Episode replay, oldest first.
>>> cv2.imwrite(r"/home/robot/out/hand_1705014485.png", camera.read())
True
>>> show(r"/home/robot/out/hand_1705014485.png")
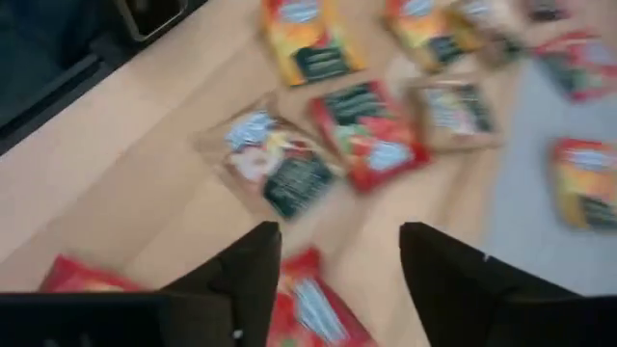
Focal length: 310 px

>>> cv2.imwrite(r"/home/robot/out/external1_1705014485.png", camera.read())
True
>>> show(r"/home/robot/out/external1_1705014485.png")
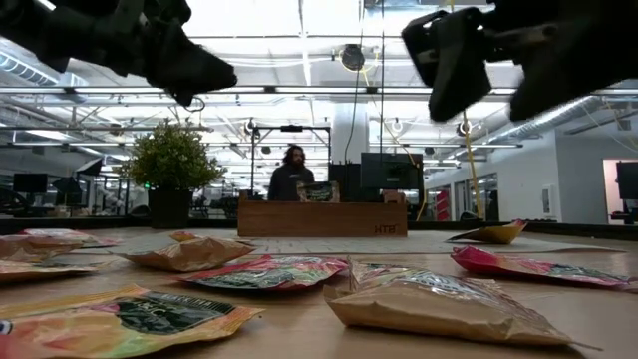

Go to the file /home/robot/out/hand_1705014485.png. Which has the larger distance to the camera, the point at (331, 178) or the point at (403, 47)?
I'd go with the point at (403, 47).
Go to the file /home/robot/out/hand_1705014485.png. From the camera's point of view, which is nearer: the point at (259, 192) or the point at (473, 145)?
The point at (259, 192) is in front.
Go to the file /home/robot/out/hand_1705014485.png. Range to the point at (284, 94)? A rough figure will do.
Its depth is about 210 millimeters.
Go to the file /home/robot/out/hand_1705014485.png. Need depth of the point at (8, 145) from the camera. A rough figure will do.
It's 166 millimeters away.
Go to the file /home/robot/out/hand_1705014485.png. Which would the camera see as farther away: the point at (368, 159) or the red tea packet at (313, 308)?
I'd go with the point at (368, 159).
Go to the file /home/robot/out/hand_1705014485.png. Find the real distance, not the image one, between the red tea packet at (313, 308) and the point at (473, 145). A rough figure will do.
approx 168 millimeters
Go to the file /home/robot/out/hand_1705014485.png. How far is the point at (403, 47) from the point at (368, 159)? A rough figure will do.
Roughly 113 millimeters in a straight line.
